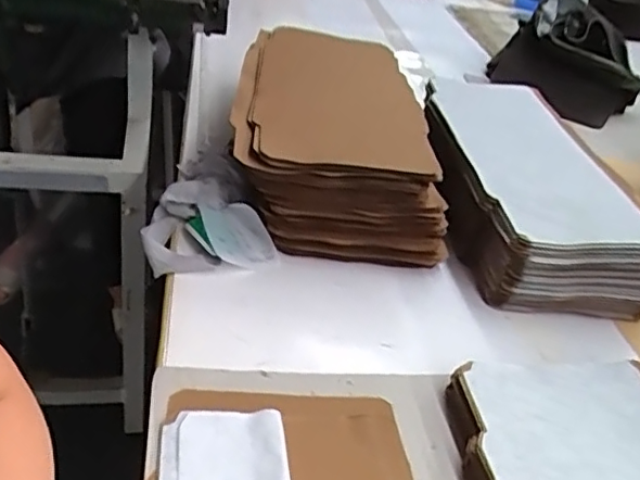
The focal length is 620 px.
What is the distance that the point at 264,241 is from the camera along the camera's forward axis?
0.629 metres

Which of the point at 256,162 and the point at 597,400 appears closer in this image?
the point at 597,400

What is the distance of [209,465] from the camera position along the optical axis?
42.5cm

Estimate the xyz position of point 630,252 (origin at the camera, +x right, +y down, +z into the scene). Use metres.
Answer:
(0.305, 0.012, 0.610)

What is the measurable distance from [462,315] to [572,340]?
102mm

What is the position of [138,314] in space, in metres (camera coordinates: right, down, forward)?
(-0.301, 0.123, 1.031)

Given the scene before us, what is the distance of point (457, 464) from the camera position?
18.49 inches

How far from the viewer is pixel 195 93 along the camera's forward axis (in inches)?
35.87

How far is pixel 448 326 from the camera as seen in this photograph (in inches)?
23.06

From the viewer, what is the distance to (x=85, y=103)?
108.7 cm

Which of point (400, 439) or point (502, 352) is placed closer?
point (400, 439)

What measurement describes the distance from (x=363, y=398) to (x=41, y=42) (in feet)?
2.886

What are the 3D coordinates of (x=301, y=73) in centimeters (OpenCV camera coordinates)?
(-2.6, -22.8, 85.2)

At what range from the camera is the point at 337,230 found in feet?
2.045

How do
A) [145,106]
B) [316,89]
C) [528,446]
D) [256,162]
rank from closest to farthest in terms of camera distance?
[528,446] < [256,162] < [316,89] < [145,106]

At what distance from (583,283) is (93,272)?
1040mm

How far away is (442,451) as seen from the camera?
0.477 meters

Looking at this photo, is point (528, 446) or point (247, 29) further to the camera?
point (247, 29)

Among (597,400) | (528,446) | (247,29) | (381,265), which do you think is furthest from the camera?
(247,29)

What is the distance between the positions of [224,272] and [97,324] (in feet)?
2.906

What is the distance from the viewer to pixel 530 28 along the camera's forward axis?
1.078 metres

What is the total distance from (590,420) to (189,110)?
2.129ft

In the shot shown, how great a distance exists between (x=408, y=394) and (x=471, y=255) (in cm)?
20.4
